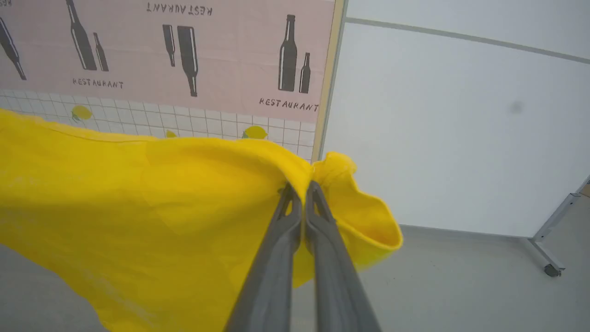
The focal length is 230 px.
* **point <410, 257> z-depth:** 105.1 cm
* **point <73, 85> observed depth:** 68.1 cm
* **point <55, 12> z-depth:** 57.4 cm
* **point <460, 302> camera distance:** 87.4 cm
